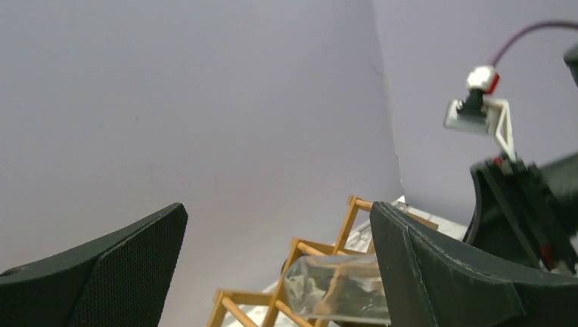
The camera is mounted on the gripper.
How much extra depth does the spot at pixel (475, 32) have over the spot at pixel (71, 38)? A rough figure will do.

0.13 m.

